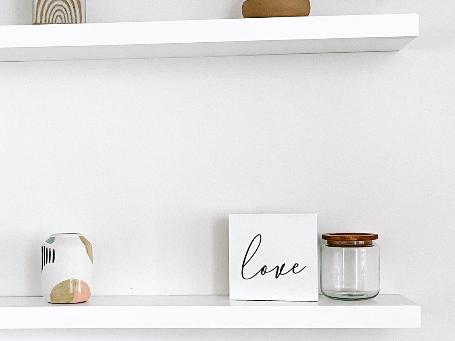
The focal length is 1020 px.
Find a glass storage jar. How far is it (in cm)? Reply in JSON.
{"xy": [350, 266], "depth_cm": 226.5}
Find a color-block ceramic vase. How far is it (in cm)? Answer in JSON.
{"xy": [67, 268], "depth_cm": 225.7}
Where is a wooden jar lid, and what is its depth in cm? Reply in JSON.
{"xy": [350, 239], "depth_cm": 223.0}
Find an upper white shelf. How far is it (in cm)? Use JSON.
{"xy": [174, 36], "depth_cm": 219.6}
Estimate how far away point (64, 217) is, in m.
2.404
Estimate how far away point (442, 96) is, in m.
2.332
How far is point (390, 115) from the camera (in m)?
2.345
